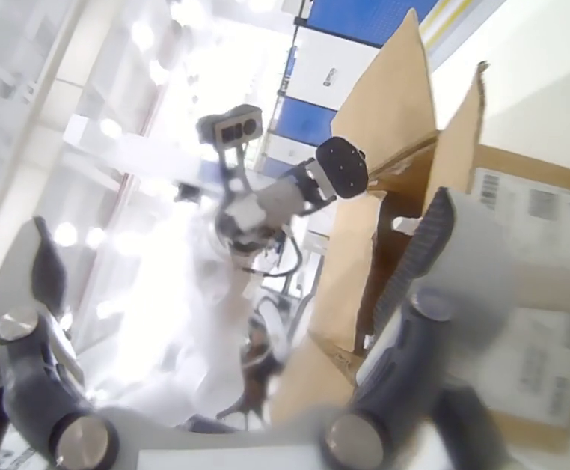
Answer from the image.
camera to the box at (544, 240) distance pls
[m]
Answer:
0.31 meters
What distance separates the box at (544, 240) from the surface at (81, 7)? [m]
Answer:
6.08 meters
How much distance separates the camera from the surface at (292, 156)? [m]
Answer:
6.46 meters
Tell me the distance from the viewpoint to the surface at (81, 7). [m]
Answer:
4.44 meters
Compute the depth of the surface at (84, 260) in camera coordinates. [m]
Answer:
6.42 meters
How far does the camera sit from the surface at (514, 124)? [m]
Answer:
0.48 meters
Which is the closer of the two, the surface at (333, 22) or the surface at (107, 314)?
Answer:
the surface at (333, 22)
